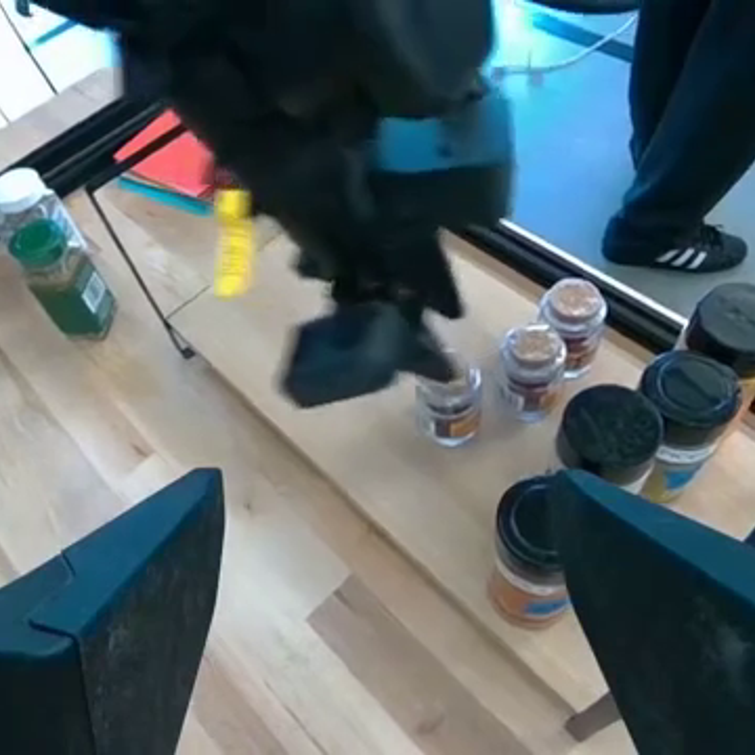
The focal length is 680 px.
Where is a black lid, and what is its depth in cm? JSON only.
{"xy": [688, 384], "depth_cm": 32.3}
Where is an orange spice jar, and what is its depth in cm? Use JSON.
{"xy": [527, 586], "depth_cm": 31.5}
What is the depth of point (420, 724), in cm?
39.6
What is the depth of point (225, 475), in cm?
50.8
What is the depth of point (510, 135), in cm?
27.6
